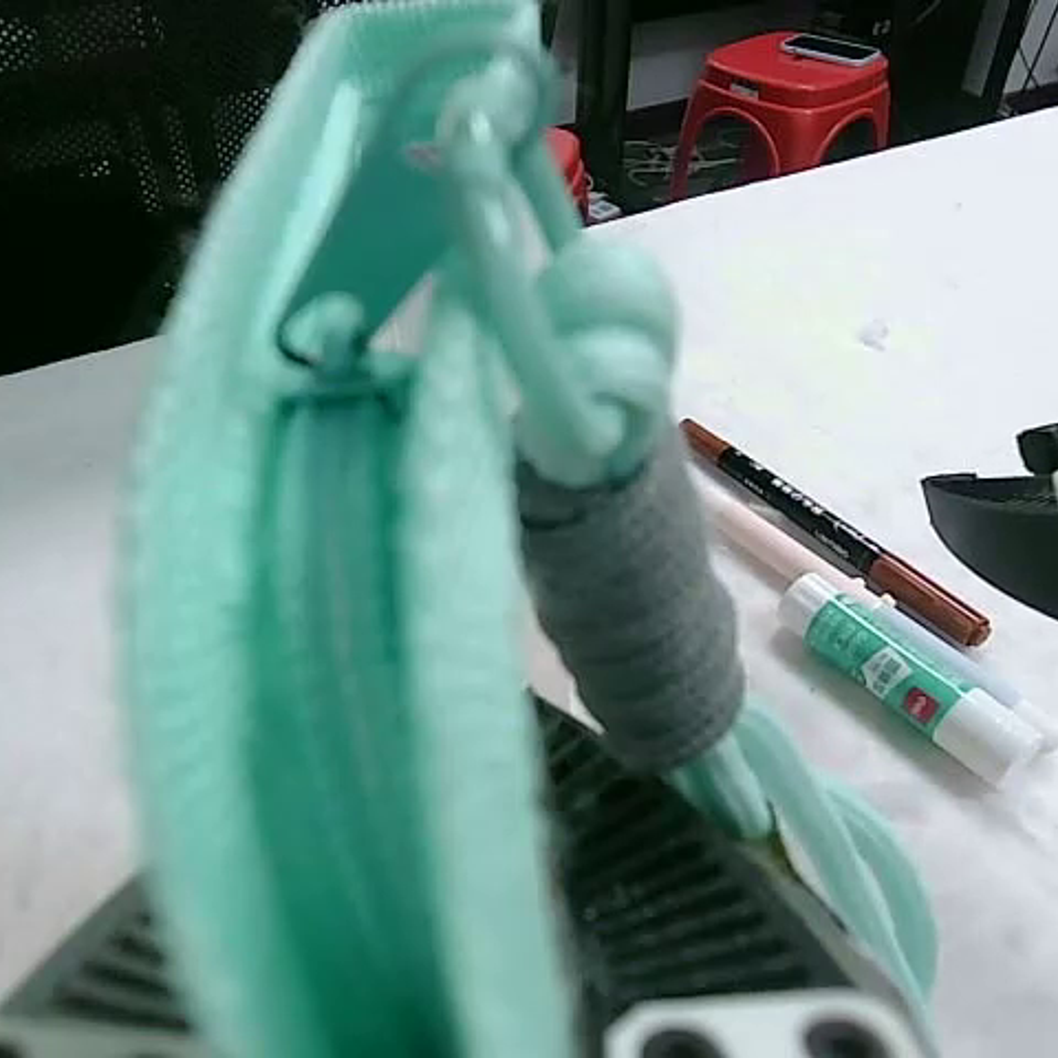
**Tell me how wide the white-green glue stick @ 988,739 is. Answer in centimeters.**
The white-green glue stick @ 988,739: about 1.9 cm.

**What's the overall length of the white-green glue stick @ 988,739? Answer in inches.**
It's 3.6 in long.

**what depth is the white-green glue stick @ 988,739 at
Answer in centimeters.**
I'd say 30.7 cm.

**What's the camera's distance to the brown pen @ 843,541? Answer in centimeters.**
Depth: 38.4 cm.

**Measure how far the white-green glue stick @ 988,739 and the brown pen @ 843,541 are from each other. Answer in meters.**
Looks like 0.099 m.

